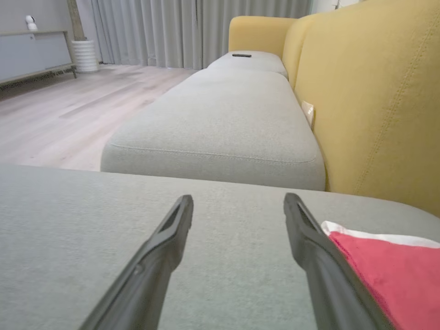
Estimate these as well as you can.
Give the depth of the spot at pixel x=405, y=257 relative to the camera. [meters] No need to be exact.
0.18 meters.

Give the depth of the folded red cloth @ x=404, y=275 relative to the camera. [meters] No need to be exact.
0.16 meters.

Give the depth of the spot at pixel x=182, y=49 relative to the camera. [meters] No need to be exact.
3.52 meters.

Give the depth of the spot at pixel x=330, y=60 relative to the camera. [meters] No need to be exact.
0.69 meters.

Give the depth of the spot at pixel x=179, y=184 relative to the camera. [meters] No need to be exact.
0.36 meters.

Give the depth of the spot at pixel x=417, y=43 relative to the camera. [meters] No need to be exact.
0.33 meters.

